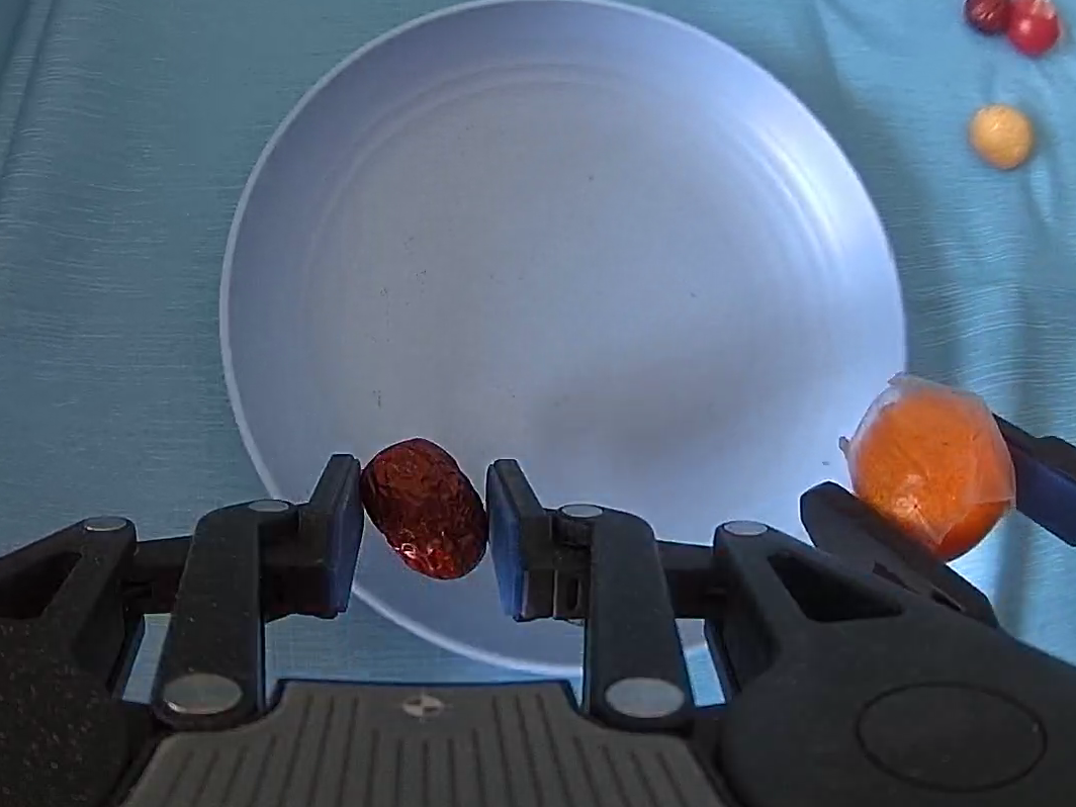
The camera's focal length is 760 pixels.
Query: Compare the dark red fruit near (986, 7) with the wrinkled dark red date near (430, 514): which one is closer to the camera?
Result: It's the wrinkled dark red date.
